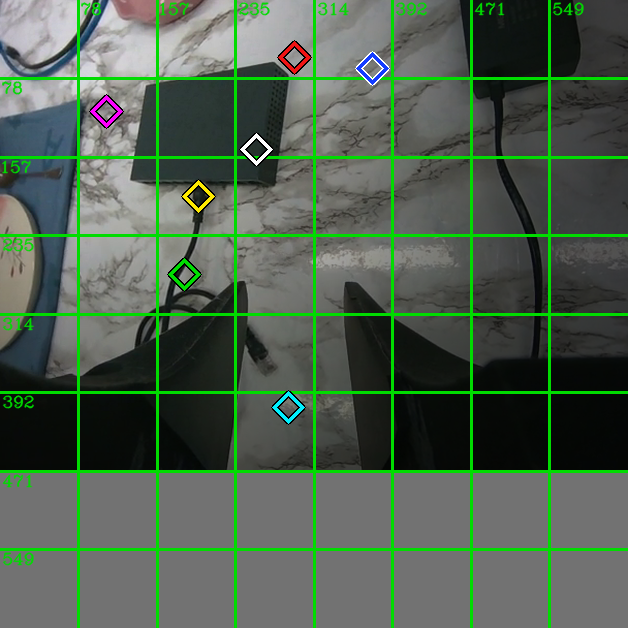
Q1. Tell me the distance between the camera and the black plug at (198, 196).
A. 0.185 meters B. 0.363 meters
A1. B.

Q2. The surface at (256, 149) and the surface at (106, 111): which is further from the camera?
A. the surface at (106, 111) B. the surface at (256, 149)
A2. A.

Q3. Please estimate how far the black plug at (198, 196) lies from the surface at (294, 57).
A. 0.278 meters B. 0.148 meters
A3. B.

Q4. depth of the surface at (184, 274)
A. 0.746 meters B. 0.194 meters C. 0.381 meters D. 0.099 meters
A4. C.

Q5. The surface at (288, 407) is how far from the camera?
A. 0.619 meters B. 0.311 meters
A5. B.

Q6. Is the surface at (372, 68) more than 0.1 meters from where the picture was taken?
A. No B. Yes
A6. B.

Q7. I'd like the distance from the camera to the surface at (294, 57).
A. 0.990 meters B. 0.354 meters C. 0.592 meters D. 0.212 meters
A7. B.

